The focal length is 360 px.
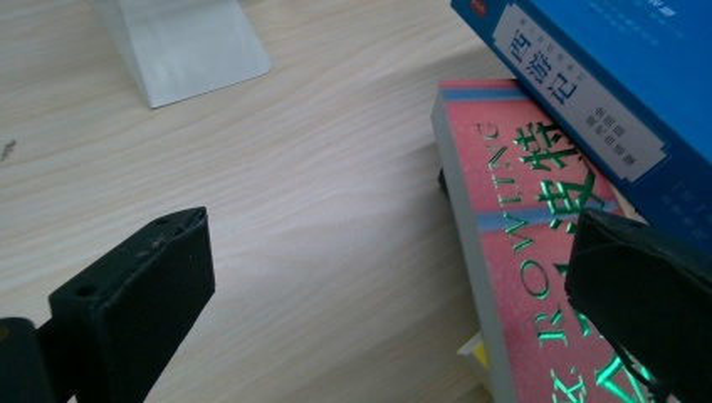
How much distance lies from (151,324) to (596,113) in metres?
0.147

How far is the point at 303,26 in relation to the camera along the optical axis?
0.273 meters

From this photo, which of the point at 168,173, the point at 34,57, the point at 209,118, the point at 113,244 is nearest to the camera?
the point at 113,244

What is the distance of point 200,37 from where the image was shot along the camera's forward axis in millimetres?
263

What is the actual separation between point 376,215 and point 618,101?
11.7cm

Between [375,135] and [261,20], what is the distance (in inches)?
5.37

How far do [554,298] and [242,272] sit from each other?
5.37 inches

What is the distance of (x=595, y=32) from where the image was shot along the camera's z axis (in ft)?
0.423

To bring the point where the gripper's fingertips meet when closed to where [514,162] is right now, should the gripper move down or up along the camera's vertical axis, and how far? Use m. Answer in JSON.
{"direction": "up", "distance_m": 0.021}

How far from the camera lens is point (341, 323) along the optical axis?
0.560ft

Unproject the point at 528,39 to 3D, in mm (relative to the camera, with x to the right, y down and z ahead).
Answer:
(70, -64, 144)

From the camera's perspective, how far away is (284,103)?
23.5 cm

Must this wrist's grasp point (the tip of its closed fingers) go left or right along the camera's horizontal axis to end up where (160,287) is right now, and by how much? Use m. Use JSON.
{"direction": "left", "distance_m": 0.047}

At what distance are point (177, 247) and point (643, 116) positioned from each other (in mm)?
138

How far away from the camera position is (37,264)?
7.03 inches

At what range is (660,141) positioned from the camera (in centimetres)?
11.1

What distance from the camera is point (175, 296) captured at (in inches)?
2.88

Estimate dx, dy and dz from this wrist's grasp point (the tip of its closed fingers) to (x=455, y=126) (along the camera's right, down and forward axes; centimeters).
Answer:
(3.0, -3.6, 3.1)

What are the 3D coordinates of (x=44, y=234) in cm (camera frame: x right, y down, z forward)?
(-16.0, 1.7, 18.6)

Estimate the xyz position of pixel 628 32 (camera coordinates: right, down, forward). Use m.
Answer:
(0.098, -0.060, 0.129)

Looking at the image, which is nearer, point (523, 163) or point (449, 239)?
point (523, 163)

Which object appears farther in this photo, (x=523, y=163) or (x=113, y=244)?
(x=113, y=244)

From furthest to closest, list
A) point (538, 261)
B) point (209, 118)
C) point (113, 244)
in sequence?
point (209, 118) > point (113, 244) > point (538, 261)

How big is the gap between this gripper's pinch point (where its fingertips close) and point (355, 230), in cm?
8.2

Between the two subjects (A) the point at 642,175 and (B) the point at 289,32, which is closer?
(A) the point at 642,175

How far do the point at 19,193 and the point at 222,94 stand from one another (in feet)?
0.406

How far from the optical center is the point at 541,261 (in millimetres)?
116
